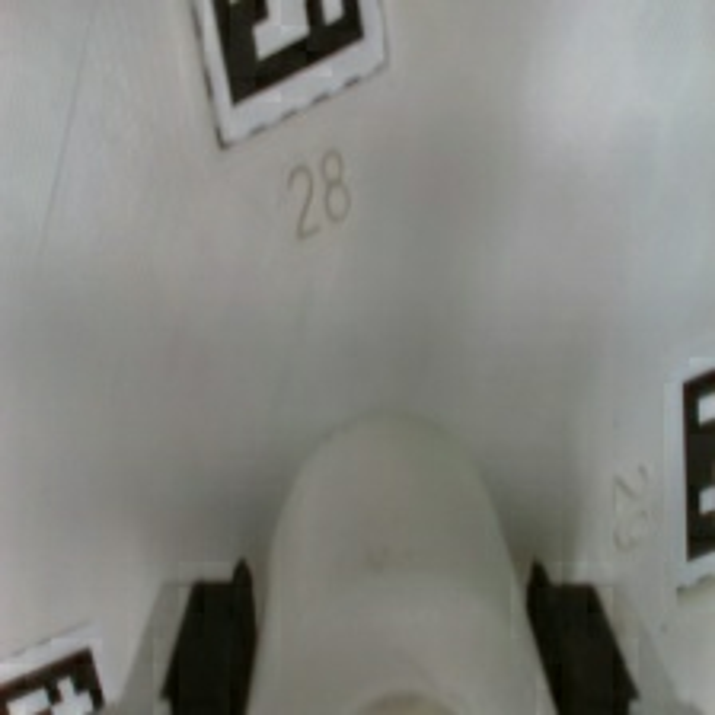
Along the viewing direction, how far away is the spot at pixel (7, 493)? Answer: about 9.5cm
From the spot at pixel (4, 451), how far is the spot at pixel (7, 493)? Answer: about 0.5cm
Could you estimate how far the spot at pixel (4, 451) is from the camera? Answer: about 9.3cm
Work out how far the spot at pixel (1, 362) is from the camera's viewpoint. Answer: about 9.0cm
